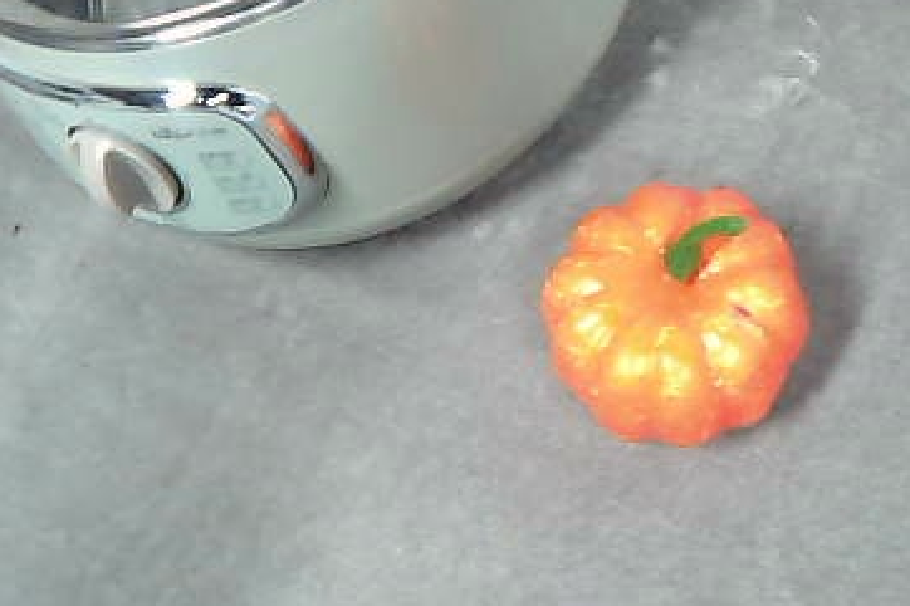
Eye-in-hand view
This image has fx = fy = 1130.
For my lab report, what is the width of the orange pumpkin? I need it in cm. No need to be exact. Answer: 8cm
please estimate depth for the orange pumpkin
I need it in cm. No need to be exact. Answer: 34cm
